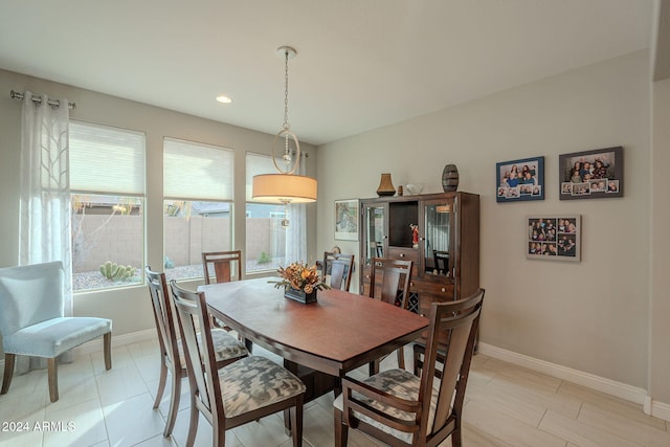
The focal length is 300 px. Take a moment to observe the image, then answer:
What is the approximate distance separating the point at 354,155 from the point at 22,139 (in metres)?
3.72

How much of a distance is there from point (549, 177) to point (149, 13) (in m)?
3.47

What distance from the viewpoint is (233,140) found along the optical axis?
4.24m

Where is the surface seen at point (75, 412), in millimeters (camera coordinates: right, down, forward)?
(-1874, 1370, 2150)

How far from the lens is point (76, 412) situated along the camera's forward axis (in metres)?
2.15

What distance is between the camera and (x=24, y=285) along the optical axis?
8.33 ft

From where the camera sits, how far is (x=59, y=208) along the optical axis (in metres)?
2.93

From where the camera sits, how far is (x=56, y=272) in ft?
9.10

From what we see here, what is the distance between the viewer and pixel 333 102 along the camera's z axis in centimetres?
339

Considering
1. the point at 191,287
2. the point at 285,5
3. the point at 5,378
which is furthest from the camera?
the point at 191,287

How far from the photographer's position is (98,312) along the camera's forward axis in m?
3.20

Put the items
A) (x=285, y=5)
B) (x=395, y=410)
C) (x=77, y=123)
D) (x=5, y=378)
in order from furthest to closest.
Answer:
(x=77, y=123)
(x=5, y=378)
(x=285, y=5)
(x=395, y=410)

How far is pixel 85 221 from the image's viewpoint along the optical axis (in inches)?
127

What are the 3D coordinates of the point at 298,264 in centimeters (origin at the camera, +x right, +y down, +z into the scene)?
(-29, 33, 239)

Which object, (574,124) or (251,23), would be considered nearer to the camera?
(251,23)

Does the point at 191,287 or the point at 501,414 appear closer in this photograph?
the point at 501,414

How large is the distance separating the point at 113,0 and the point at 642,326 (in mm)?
4436

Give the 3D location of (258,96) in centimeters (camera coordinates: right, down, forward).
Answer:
(-84, -139, 326)

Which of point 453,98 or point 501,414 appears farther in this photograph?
point 453,98

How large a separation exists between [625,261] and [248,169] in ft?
14.2

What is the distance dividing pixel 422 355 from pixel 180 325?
1504 mm

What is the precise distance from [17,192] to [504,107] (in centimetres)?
485

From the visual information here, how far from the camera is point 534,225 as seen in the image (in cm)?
285
